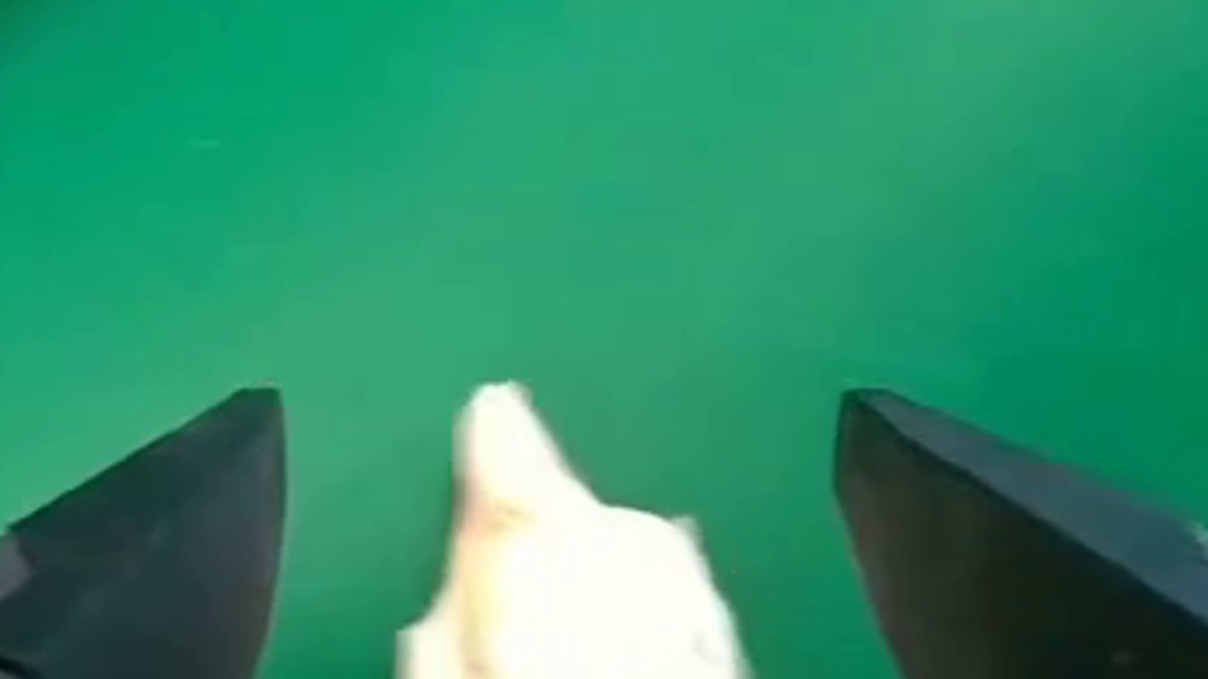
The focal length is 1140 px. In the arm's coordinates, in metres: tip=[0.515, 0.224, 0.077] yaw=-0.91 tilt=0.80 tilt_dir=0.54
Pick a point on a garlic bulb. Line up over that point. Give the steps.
Garlic bulb: at (565, 670)
Spot straight below the gripper: (509, 535)
Error right in the image ≈ 0.005 m
Error up in the image ≈ -0.016 m
Image right, in the arm's axes = (cos(yaw), sin(yaw)) = (cos(-0.91), sin(-0.91)) = (0.614, -0.790)
Image up, in the arm's axes = (-sin(yaw), cos(yaw)) = (0.790, 0.614)
Move = error right * image right + error up * image up = 0.005 * (0.614, -0.790) + (-0.016) * (0.790, 0.614) = (-0.010, -0.014) m
Target = tip + move = (0.515, 0.224) + (-0.010, -0.014) = (0.505, 0.210) m
Distance to move = sqrt((-0.010)^2 + (-0.014)^2) = 0.017 m
Lined up already (within 0.02 m)? 0.017 < 0.02, so yes
